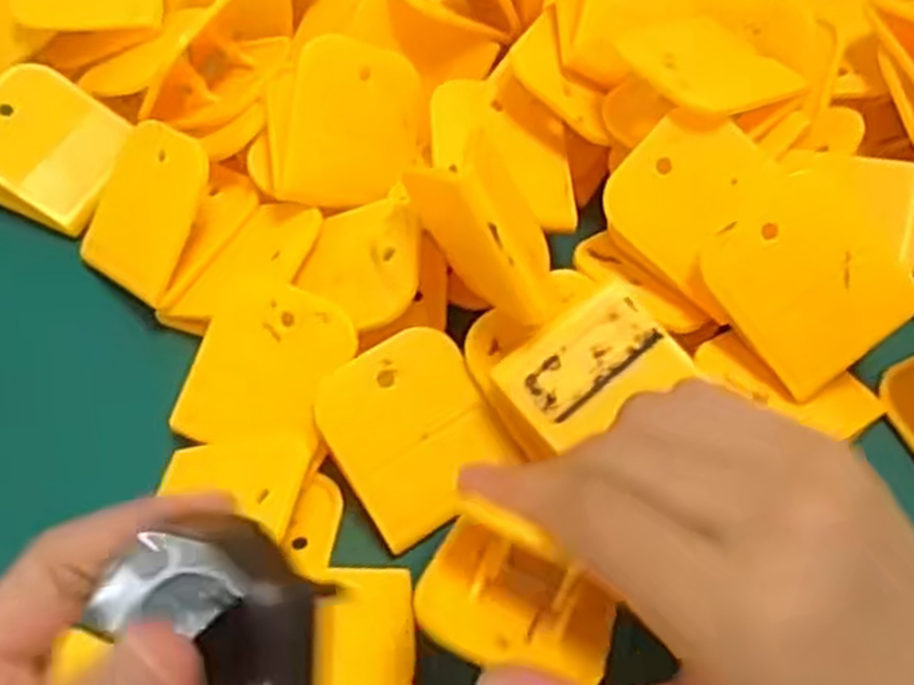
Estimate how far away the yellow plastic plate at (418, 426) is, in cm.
28.2
